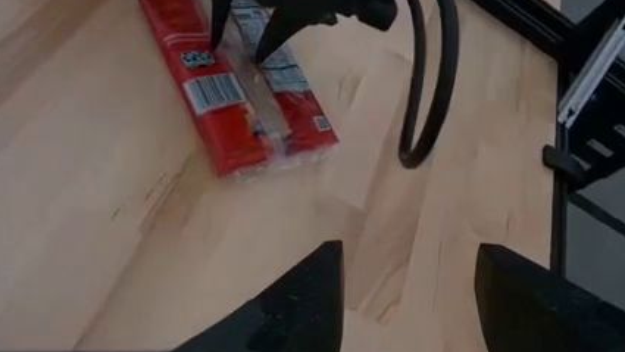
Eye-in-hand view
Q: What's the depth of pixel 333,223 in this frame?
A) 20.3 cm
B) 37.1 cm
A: B
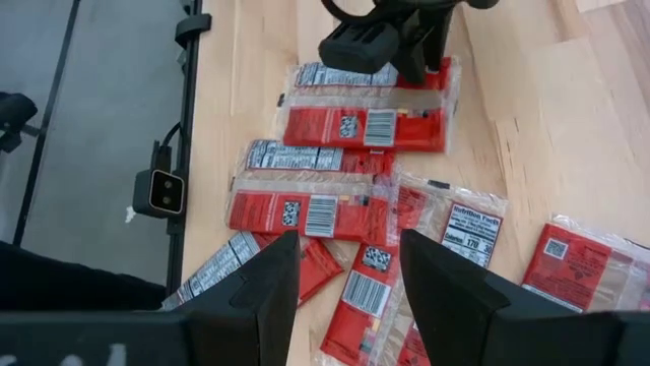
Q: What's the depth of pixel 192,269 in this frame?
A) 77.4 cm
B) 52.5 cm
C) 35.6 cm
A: C
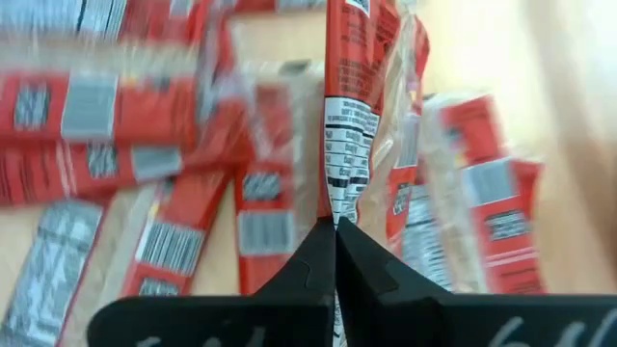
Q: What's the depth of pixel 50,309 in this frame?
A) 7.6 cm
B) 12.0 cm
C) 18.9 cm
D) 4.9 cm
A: C
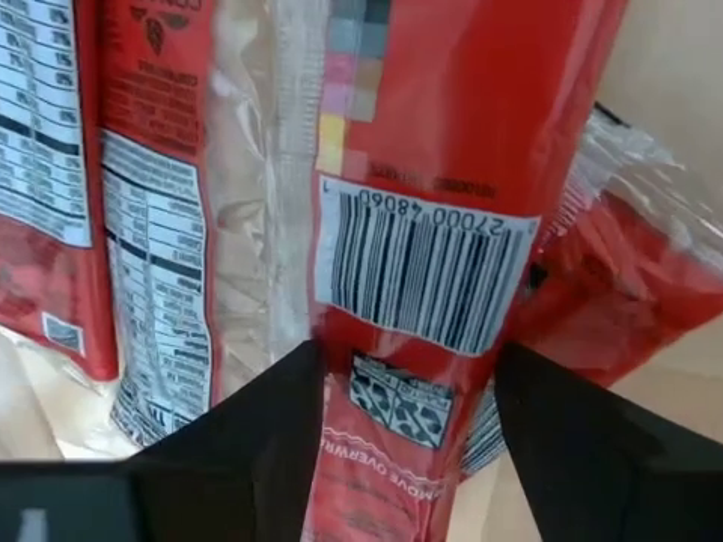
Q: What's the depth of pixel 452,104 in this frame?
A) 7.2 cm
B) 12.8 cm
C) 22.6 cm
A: A
